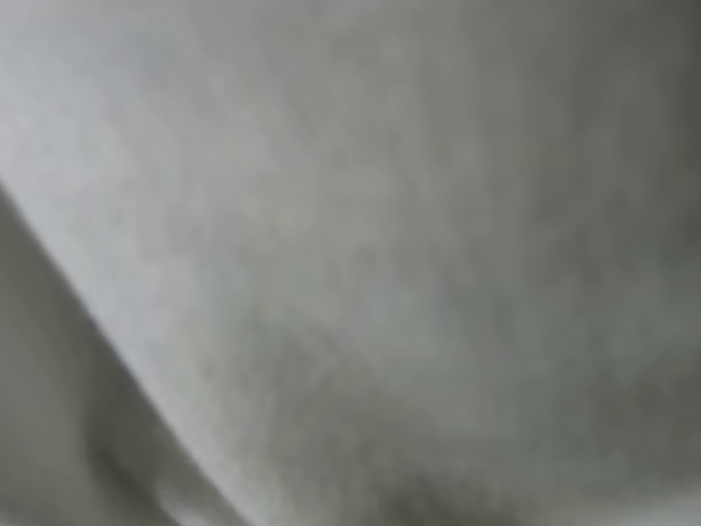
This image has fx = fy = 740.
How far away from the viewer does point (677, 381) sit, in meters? The depth is 0.075 meters.
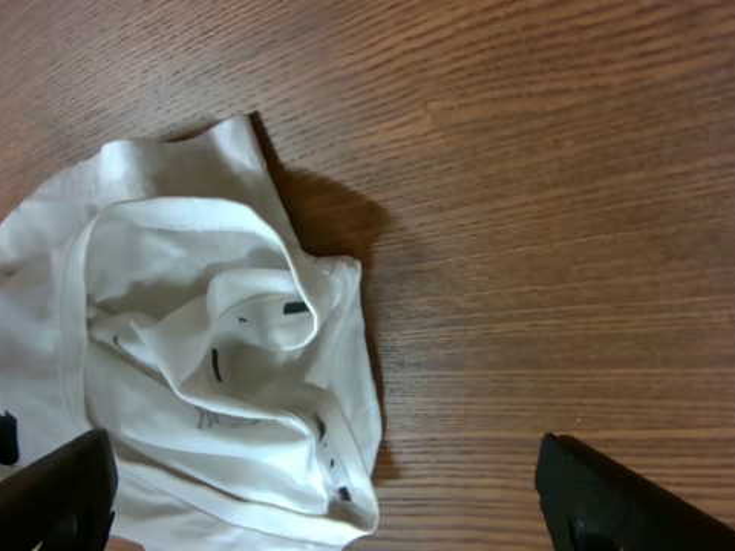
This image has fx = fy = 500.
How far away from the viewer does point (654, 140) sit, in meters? The depth is 0.151 meters.
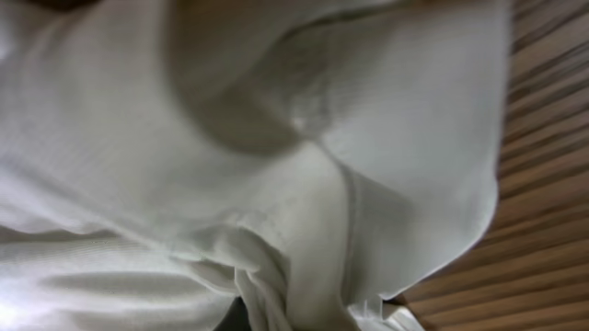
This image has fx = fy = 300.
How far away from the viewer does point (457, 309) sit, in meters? The depth is 0.095 meters.
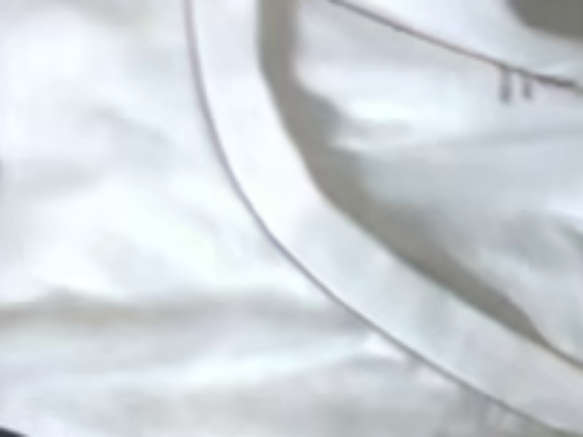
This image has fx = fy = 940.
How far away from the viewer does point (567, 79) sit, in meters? The depth is 0.161 meters.
